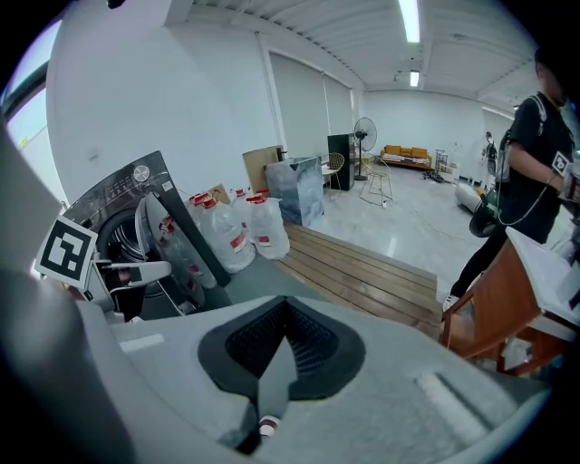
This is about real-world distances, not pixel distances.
Q: Can you measure the spot at pixel (304, 186) to the spot at pixel (264, 102)?
A: 1.19 metres
Q: Give me the range from the camera to the spot at pixel (240, 308).
A: 0.08 metres
Q: In terms of distance to the camera, which is greater: the spot at pixel (264, 102) or the spot at pixel (202, 118)?
A: the spot at pixel (264, 102)
Q: Checking: how far is the spot at pixel (205, 262) from my camera right now?
A: 0.67 metres
Q: Depth to the spot at pixel (404, 182), please.
A: 2.60 metres
